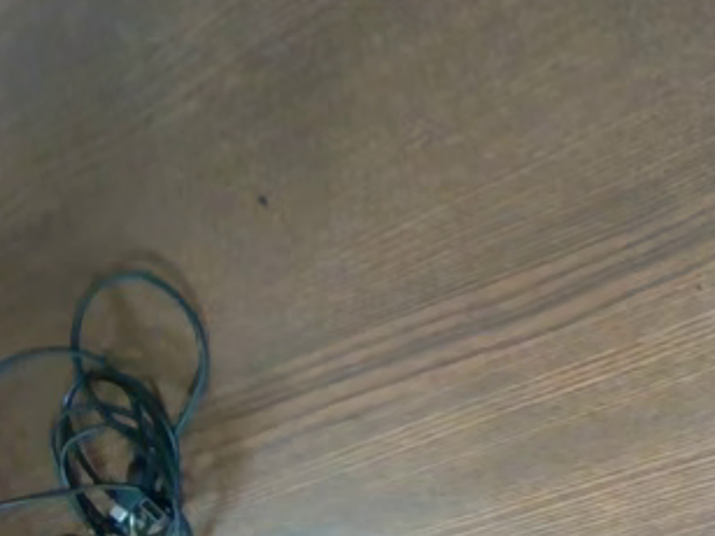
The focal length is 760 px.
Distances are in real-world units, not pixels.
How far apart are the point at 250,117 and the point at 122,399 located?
16.9 centimetres

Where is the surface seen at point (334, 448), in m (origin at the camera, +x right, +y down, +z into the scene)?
(-0.010, 0.088, 0.372)

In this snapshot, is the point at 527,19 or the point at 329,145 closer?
the point at 527,19

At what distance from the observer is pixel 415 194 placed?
34.5 centimetres

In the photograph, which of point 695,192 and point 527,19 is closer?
point 695,192

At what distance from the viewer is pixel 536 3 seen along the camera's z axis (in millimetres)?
315

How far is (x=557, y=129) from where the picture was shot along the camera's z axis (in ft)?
1.03

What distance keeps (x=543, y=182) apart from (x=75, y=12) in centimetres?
26.5

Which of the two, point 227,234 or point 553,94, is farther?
point 227,234

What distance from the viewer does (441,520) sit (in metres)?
0.35

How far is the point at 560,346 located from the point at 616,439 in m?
0.05

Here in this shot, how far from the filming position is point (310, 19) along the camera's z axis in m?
0.36

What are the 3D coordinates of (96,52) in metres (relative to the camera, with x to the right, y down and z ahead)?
(-0.132, -0.110, 0.420)

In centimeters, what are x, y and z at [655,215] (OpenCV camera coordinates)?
(12.2, -2.2, 29.8)

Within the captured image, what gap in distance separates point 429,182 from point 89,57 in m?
0.20

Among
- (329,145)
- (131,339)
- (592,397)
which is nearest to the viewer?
(592,397)

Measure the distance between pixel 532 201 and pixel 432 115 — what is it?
0.06 metres

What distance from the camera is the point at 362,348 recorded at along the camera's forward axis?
362mm

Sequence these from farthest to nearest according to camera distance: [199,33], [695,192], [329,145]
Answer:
[199,33], [329,145], [695,192]

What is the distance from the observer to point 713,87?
285 millimetres

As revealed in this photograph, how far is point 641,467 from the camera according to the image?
305 millimetres

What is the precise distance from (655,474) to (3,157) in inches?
15.04

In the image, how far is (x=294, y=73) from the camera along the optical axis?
0.37 m
